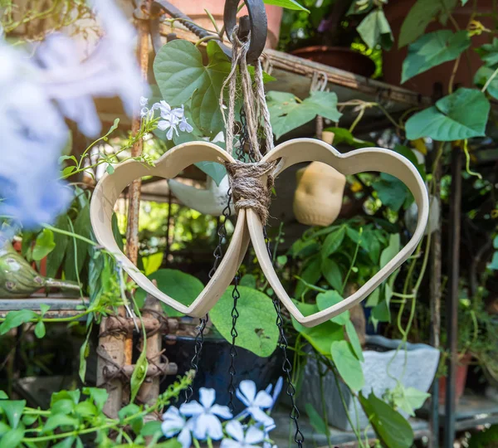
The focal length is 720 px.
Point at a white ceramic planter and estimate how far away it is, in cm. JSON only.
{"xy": [373, 379], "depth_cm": 102.6}
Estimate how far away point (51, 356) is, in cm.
142.1
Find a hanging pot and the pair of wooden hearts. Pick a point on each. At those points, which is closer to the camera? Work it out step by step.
Hanging pot: at (319, 192), depth ≈ 101.2 cm
Pair of wooden hearts: at (252, 221), depth ≈ 63.9 cm
Depths: 63.9 < 101.2
Closer to the camera: pair of wooden hearts
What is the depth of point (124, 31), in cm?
96.0
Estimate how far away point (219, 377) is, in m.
0.899
